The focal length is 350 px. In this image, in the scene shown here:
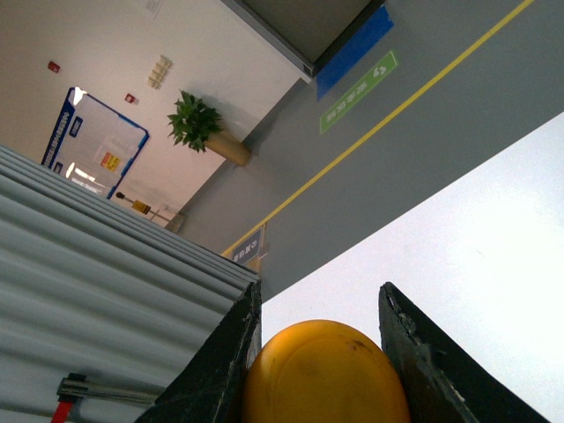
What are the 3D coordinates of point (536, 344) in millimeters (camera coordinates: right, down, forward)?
(239, 121, 327)

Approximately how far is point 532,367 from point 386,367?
1.103 feet

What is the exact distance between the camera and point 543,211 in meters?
0.380

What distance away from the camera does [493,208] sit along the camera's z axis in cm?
43.0

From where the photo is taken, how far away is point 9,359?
1374 millimetres

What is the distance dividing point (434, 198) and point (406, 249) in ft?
0.285

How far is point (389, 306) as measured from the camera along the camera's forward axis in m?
0.088

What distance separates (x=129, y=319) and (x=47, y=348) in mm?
350

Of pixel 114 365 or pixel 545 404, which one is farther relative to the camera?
pixel 114 365

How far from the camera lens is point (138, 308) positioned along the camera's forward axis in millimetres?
1745

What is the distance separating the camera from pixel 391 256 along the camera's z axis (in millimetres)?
530

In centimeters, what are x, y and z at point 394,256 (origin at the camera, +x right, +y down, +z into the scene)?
(16.7, 6.0, 52.7)

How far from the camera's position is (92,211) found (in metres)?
1.834

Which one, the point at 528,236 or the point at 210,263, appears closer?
the point at 528,236

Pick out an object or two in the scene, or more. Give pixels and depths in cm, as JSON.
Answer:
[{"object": "white table", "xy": [493, 238], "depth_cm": 41.1}, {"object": "yellow button", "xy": [324, 374], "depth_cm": 7.2}]

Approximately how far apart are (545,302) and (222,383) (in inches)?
15.18

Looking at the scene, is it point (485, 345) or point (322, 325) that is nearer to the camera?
point (322, 325)

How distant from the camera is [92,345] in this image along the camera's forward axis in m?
1.556
